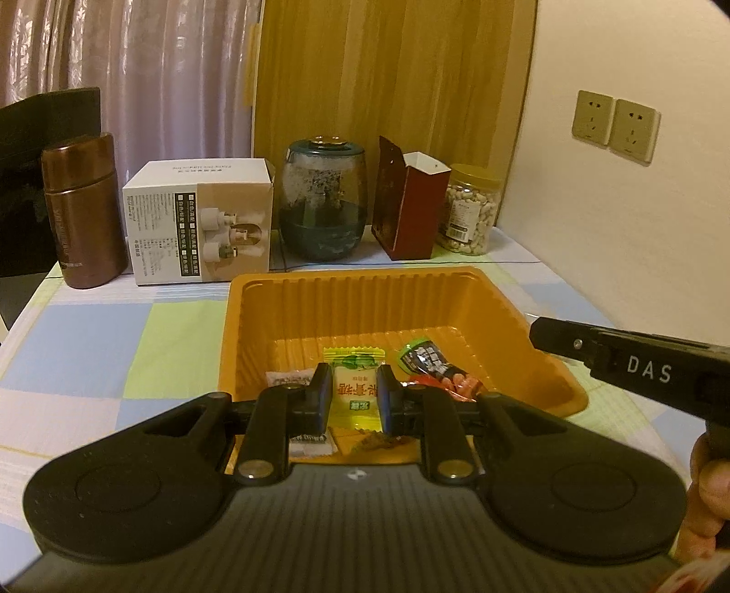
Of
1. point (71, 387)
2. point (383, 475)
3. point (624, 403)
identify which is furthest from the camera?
point (624, 403)

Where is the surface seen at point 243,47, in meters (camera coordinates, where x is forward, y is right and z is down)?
(0.976, -0.417, -0.889)

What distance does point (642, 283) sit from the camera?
1.244 feet

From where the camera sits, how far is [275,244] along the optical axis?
509 mm

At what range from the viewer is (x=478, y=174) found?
1.681 ft

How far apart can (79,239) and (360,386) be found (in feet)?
1.35

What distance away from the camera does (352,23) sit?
413 mm

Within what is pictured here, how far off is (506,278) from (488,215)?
0.11 meters

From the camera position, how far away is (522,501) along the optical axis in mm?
47

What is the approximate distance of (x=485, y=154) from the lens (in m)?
0.61

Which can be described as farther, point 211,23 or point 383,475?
point 211,23

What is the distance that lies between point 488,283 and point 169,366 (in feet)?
1.12

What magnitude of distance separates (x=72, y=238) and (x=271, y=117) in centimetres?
33.9

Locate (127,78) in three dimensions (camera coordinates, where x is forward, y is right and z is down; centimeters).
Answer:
(89.5, -87.2, -80.2)

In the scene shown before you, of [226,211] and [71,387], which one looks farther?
[226,211]

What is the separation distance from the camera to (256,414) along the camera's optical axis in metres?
0.08

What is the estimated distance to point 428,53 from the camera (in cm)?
46.9

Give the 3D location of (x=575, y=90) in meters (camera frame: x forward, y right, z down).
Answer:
(0.436, 0.387, -0.351)

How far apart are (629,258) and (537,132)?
0.31 metres

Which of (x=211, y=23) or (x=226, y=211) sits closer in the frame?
(x=226, y=211)

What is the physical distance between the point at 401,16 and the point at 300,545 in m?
0.62

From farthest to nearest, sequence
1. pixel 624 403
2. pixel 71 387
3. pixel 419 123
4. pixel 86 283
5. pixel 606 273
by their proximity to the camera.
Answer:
1. pixel 419 123
2. pixel 606 273
3. pixel 86 283
4. pixel 624 403
5. pixel 71 387

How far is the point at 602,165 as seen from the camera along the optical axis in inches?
16.72
